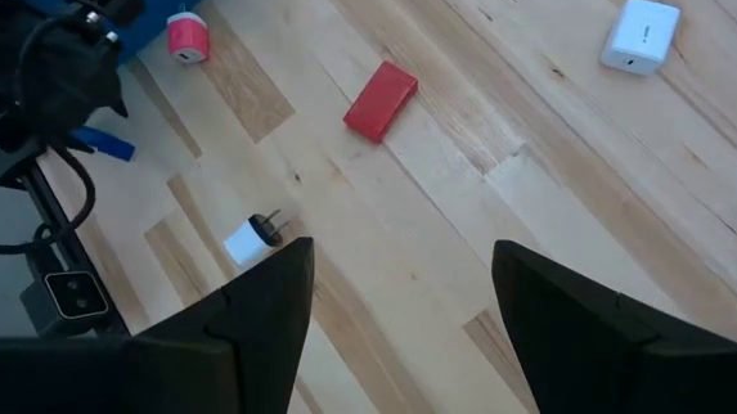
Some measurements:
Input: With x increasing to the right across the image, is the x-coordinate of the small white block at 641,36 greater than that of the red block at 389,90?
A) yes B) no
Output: A) yes
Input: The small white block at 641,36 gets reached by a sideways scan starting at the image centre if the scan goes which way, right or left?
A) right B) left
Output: A) right
